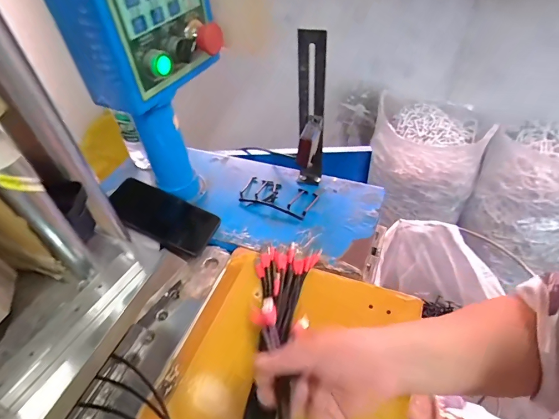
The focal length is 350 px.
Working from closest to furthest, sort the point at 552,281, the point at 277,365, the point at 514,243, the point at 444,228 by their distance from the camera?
the point at 277,365 < the point at 552,281 < the point at 444,228 < the point at 514,243

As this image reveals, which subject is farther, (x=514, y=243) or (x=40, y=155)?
(x=514, y=243)

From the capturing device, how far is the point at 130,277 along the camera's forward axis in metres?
0.35

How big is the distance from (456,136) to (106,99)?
96.9 cm

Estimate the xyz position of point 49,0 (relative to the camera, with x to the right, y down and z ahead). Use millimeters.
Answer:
(-239, -217, 368)

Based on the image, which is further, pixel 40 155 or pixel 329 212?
pixel 329 212

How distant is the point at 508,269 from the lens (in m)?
1.09

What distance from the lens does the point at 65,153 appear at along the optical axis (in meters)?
0.37

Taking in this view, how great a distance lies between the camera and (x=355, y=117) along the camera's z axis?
50.74 inches

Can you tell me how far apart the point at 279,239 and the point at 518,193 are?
808 millimetres

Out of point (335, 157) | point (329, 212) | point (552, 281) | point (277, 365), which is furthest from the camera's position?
point (335, 157)

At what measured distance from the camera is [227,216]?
0.55 meters

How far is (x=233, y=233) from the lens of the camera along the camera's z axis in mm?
535

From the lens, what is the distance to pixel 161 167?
1.736ft

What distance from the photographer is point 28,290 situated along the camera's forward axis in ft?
1.11

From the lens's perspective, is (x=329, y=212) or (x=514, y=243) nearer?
(x=329, y=212)

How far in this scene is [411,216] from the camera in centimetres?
117.5

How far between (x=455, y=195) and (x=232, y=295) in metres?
0.87

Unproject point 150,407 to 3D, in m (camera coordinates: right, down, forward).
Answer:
(-0.125, 0.190, 0.341)

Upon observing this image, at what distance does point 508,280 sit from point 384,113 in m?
0.65

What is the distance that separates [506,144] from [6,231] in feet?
3.64

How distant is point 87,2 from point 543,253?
1.22 metres

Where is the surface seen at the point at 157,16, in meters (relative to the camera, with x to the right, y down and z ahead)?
(-0.136, -0.215, 0.395)
